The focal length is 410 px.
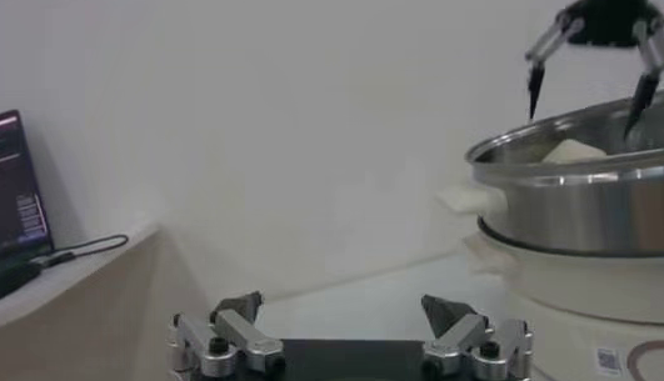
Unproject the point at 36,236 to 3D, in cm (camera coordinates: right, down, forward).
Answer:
(-51.7, 8.1, 70.6)

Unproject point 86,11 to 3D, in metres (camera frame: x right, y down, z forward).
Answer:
(-0.399, -0.291, 0.666)

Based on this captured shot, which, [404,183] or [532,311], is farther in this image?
[404,183]

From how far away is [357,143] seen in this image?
0.70m

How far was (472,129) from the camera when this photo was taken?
695 millimetres

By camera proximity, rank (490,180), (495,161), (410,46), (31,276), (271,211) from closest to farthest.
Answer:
(490,180), (495,161), (31,276), (410,46), (271,211)

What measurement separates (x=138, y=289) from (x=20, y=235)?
0.716 ft

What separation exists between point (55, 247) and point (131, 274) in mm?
139

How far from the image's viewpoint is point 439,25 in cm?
66.5

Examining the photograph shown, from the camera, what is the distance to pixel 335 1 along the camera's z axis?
659 millimetres

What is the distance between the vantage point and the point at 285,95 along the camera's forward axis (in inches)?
27.08

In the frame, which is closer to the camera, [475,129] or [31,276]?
[31,276]

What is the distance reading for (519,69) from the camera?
675 millimetres

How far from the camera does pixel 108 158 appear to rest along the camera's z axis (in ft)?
2.34

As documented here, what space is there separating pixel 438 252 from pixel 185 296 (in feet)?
1.56

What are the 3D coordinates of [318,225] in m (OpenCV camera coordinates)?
(-0.025, 0.063, 0.732)

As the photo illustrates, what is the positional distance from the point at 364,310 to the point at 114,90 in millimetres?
550

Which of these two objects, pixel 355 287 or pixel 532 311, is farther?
pixel 355 287

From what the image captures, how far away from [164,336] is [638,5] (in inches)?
33.49

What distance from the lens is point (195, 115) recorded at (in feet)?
2.28

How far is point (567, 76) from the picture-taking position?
67.4 centimetres

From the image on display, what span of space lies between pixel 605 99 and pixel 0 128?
3.326 feet

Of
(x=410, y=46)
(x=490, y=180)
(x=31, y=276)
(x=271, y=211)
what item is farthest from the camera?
(x=271, y=211)
